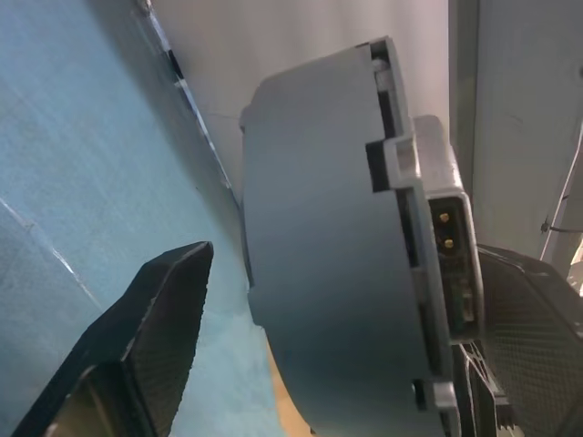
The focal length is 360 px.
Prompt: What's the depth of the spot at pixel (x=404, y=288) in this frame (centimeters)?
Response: The camera is separated from the spot at pixel (x=404, y=288) by 6.5 cm.

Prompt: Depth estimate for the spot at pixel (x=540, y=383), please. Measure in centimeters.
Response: From the lens, the spot at pixel (x=540, y=383) is about 6.6 cm away.

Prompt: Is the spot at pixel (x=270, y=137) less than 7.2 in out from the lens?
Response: Yep

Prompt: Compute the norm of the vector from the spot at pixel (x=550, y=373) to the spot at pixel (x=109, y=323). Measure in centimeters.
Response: Taking depth into account, the spot at pixel (x=550, y=373) and the spot at pixel (x=109, y=323) are 8.0 cm apart.

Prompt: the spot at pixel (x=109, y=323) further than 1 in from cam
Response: Yep

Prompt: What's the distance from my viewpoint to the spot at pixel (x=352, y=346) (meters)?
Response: The spot at pixel (x=352, y=346) has a depth from the camera of 0.069 m.

